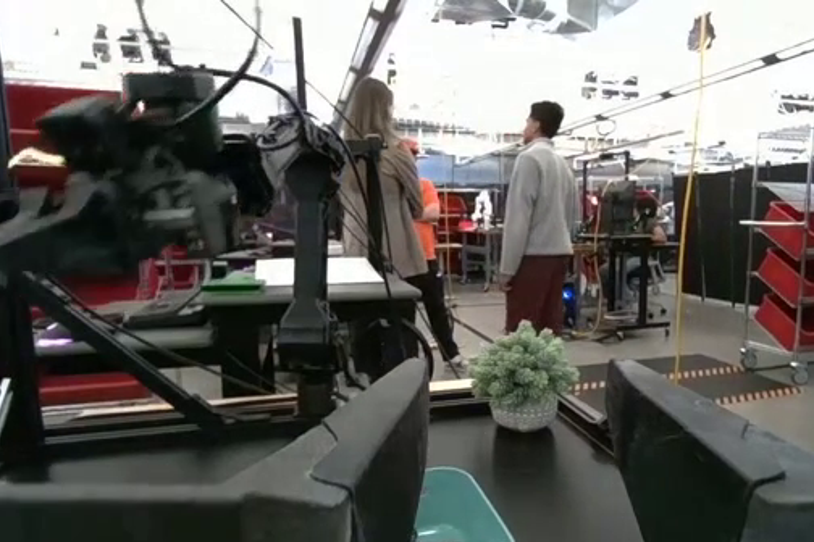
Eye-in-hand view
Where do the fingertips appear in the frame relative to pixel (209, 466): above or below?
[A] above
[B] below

[A] above

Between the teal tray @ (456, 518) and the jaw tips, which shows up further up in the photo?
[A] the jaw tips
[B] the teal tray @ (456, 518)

[A] the jaw tips

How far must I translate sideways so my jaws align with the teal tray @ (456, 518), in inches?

Left by 0.7in.

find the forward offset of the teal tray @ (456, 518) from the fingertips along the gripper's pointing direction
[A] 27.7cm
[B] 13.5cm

[A] 27.7cm

